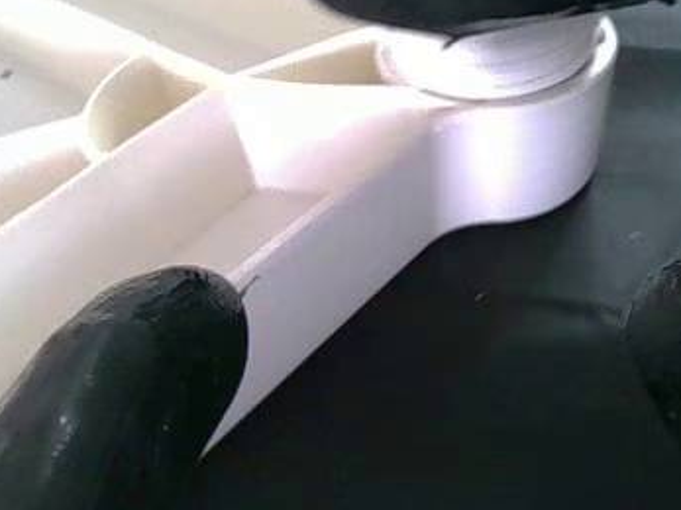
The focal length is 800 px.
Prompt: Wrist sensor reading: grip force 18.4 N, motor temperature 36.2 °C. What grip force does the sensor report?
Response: The reported grip force is 18.4 N.

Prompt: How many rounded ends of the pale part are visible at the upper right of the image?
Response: One rounded end

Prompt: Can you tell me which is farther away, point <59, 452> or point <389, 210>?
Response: Point <389, 210>.

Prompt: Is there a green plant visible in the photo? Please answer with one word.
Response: No

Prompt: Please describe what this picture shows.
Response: The picture shows a close-up of a white, ribbed part with a rounded end on a dark surface, with black, rounded gripper fingers at the edges of the view.

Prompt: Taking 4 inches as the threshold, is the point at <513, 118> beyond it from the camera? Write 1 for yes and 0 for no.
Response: 1

